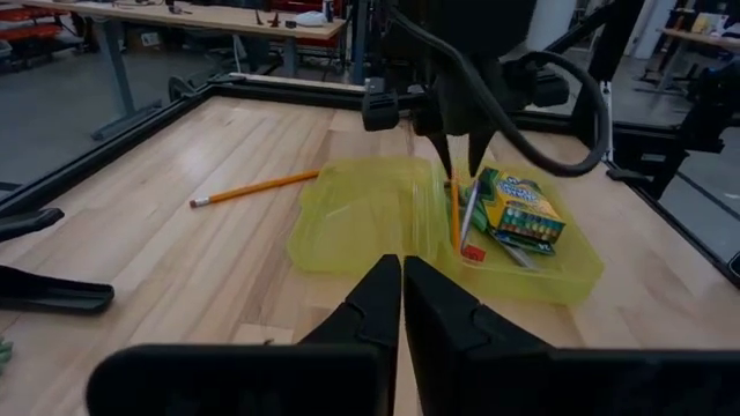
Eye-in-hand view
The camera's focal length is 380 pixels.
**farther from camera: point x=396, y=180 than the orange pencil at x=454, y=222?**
yes

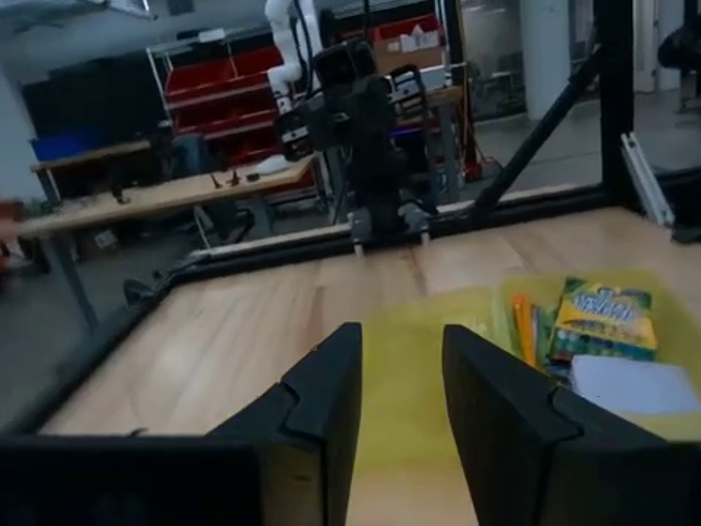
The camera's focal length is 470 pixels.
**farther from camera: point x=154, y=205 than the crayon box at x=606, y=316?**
yes

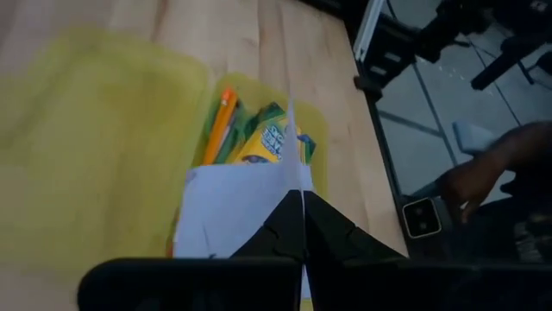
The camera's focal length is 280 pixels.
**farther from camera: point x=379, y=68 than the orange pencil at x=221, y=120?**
yes

